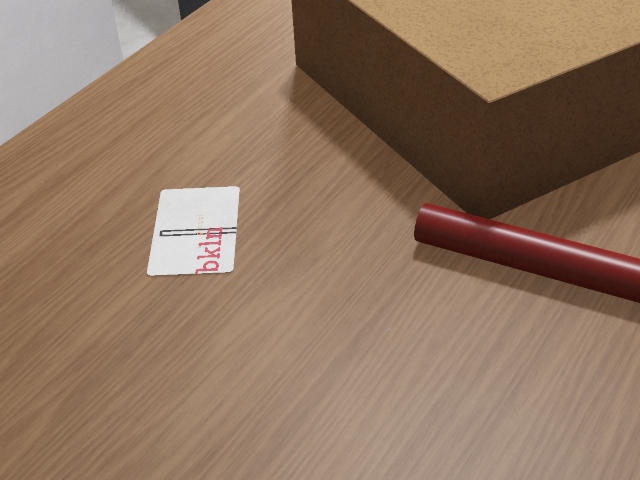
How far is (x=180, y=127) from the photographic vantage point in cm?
73.2

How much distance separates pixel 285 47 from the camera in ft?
2.668

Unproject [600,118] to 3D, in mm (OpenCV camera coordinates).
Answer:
(182, -79, 637)

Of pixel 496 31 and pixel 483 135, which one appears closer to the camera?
pixel 483 135

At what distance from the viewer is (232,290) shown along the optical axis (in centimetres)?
59.8

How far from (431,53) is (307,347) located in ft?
0.661

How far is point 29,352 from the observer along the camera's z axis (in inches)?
22.31

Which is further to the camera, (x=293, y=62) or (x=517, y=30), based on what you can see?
(x=293, y=62)

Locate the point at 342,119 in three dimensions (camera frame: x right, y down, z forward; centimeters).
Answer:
(1.7, -9.0, 73.0)

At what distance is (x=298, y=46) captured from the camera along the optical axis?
77.3cm

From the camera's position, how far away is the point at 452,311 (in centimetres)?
57.6

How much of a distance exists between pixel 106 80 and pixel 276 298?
0.961ft

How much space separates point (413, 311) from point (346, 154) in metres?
0.162

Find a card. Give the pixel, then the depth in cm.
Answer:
(195, 232), 63.9 cm

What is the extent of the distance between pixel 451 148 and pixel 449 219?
5.4 cm

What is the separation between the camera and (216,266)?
2.013 ft

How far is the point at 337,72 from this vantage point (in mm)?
730
